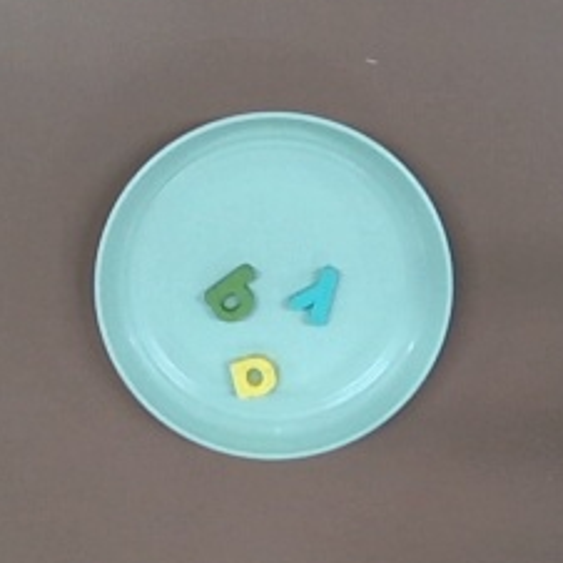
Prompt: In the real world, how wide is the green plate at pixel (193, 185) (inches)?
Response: 7.9 inches.

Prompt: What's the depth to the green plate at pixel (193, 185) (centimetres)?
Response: 53.2 centimetres.

